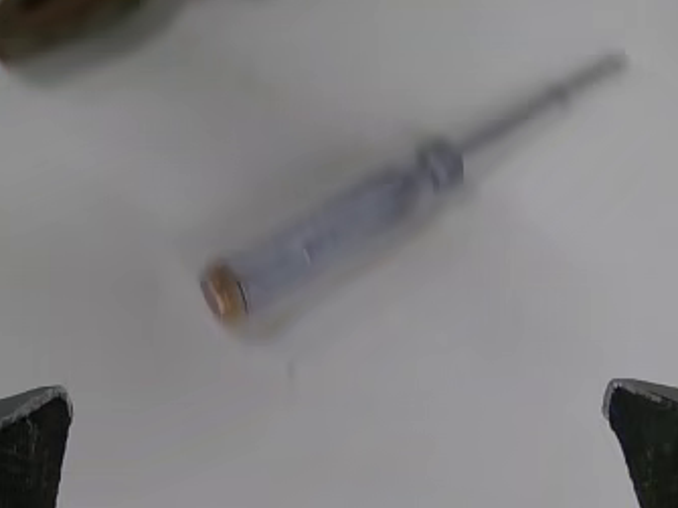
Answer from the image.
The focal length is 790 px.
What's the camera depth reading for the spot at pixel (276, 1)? ~21.7 cm
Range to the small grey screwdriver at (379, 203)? ~18.9 cm
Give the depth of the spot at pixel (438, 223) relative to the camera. ~19.5 cm
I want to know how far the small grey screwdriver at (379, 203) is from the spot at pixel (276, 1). ~6.7 cm
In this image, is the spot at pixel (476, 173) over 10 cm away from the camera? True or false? true
